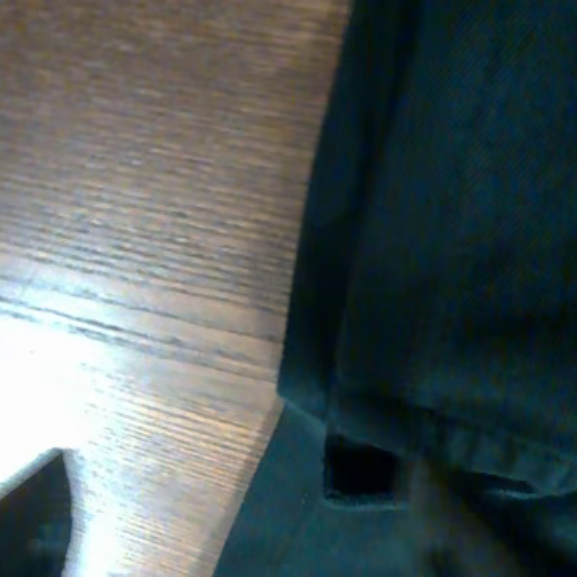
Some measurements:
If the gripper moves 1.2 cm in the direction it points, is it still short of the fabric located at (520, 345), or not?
Yes.
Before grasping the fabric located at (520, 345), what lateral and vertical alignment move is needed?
Right: 6.0 cm / up: 1.2 cm.
